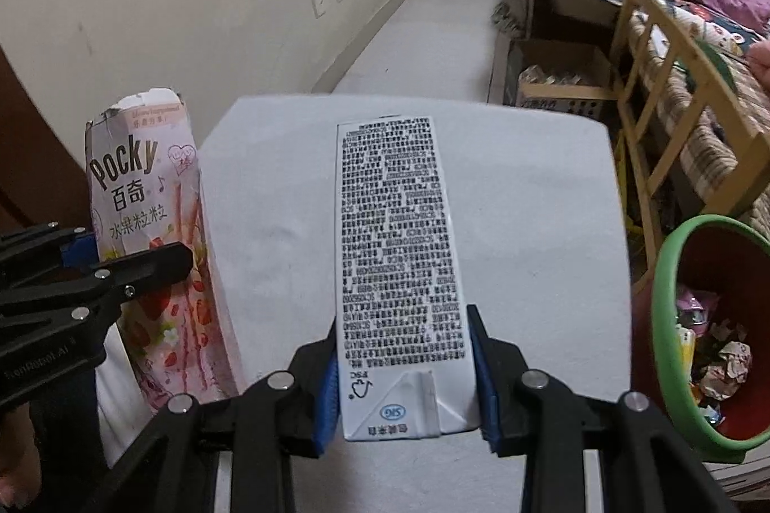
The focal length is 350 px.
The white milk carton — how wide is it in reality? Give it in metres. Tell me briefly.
0.036 metres or so.
